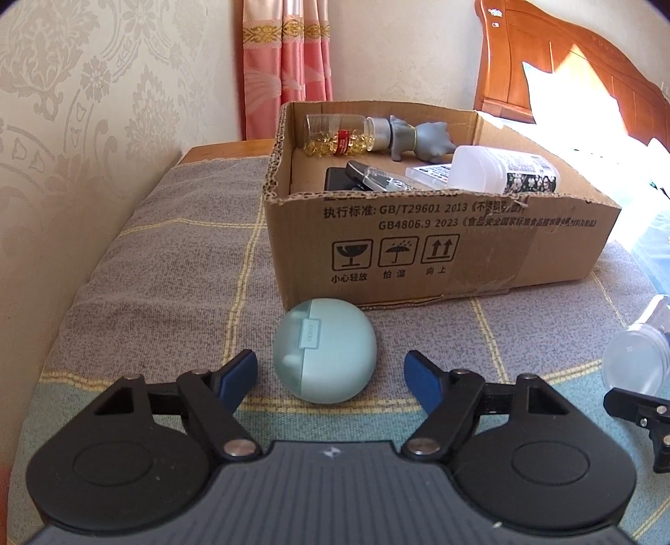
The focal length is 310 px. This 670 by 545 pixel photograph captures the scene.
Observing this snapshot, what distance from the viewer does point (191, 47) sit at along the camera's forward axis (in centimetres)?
36.2

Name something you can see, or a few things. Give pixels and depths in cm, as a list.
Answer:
- cardboard box (440, 252): 16.0 cm
- capsule bottle (339, 134): 29.7 cm
- grey figurine (423, 134): 29.9 cm
- white bottle (503, 168): 17.3 cm
- mint-green round earbud case (325, 350): 14.1 cm

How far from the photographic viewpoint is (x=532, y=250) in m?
0.167

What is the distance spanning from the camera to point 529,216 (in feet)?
0.487

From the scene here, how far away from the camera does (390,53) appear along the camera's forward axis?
1.057 metres

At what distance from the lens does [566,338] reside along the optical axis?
0.548 feet

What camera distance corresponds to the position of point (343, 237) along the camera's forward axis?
0.146m

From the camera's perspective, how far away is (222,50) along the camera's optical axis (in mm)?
515

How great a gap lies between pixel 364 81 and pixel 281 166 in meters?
1.268

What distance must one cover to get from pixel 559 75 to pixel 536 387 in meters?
1.609

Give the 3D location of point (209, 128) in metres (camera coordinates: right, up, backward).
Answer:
(-0.233, 0.292, -0.513)

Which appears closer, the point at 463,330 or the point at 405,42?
the point at 463,330

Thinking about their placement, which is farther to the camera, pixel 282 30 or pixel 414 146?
pixel 282 30

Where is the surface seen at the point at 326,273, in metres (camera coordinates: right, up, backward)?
(-0.002, 0.004, -0.161)

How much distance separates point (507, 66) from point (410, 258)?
4.471 ft

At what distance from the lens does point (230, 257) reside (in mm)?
215

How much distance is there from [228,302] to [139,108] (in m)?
0.269

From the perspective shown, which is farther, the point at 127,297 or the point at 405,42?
the point at 405,42
